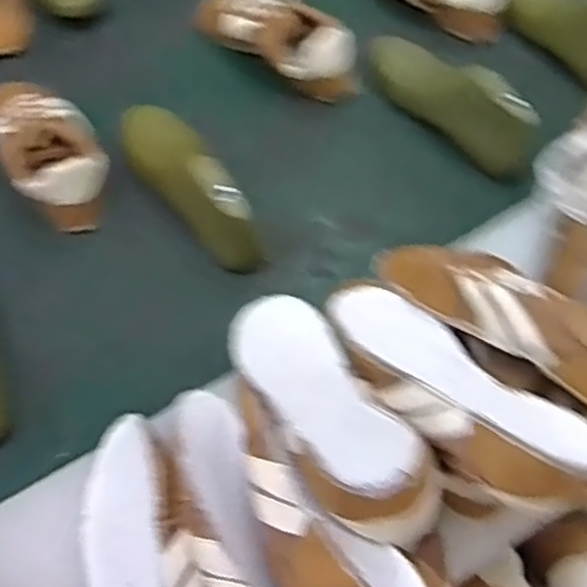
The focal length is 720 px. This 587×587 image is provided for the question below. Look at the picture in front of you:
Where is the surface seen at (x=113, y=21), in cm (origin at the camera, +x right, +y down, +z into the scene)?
(-23.3, -34.9, 96.9)

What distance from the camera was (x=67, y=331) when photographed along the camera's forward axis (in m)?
0.740

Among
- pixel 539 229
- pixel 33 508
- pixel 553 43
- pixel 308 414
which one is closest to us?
pixel 308 414

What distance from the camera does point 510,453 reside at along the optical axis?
17.33 inches

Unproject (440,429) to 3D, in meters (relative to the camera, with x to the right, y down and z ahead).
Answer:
(0.096, 0.089, 0.469)

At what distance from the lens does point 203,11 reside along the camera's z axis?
905 mm

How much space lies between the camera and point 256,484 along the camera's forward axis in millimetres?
461

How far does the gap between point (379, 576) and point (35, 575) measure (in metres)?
0.262

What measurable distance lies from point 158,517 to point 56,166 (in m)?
0.406

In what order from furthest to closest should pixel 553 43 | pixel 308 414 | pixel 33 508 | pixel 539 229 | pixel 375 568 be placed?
pixel 553 43, pixel 539 229, pixel 33 508, pixel 308 414, pixel 375 568

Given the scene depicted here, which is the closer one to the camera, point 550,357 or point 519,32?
point 550,357

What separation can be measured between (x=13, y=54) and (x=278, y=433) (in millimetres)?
674

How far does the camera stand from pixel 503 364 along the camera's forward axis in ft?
1.909

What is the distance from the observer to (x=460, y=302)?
536 mm

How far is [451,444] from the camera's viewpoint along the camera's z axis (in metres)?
0.467

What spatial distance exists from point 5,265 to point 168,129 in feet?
0.725

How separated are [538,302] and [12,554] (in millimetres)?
428

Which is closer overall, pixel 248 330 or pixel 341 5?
pixel 248 330

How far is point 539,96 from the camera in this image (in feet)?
3.063

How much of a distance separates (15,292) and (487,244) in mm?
479

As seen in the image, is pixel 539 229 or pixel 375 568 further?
pixel 539 229

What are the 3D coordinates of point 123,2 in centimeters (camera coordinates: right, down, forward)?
(-22.6, -38.3, 99.5)

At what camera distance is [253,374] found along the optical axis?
1.699 ft
